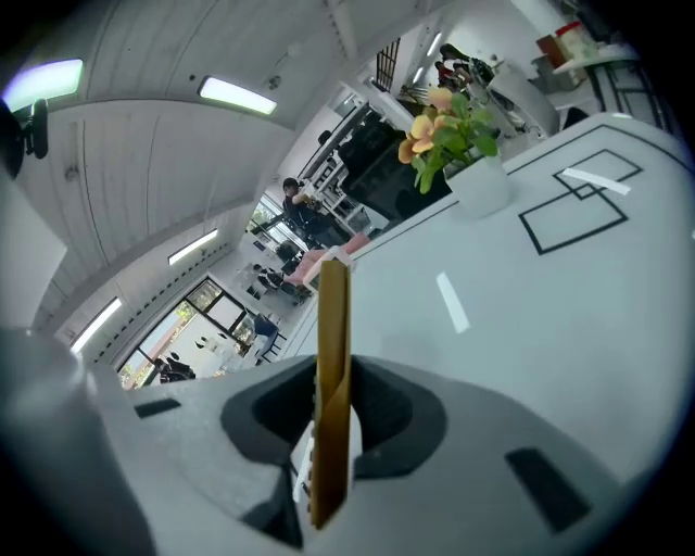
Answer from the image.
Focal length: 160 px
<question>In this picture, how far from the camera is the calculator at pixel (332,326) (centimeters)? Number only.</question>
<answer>8.8</answer>
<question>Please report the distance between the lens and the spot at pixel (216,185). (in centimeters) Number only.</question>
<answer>218.9</answer>
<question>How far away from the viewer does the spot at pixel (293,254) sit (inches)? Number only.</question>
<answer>178.9</answer>
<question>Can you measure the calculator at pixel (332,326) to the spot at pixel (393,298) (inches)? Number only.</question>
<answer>6.0</answer>
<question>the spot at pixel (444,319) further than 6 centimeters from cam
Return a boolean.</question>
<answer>true</answer>
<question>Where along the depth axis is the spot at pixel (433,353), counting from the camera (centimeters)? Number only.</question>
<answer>12.3</answer>
